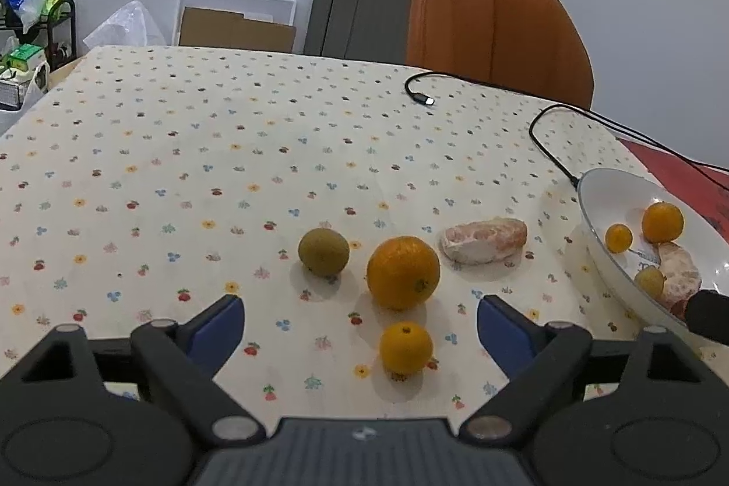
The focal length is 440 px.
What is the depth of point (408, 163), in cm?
35.9
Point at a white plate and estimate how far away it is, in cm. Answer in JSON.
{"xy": [612, 197], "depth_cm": 35.5}
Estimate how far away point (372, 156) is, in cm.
35.5
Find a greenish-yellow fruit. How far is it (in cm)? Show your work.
Position in the image: (324, 250)
Opposite edges: (302, 237), (345, 265)
Span in the image = sqrt((345 - 302)**2 + (265 - 237)**2) = 51 px
Actual span ~ 2.8 cm
Distance from the camera = focal length * actual span / span in the image = 440 * 2.8 / 51 = 24.2 cm
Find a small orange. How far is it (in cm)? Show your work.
Position in the image: (404, 263)
Opposite edges: (366, 281), (439, 263)
Span in the image = sqrt((439 - 366)**2 + (281 - 263)**2) = 75 px
Actual span ~ 3.9 cm
Distance from the camera = focal length * actual span / span in the image = 440 * 3.9 / 75 = 22.9 cm
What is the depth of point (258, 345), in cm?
19.7
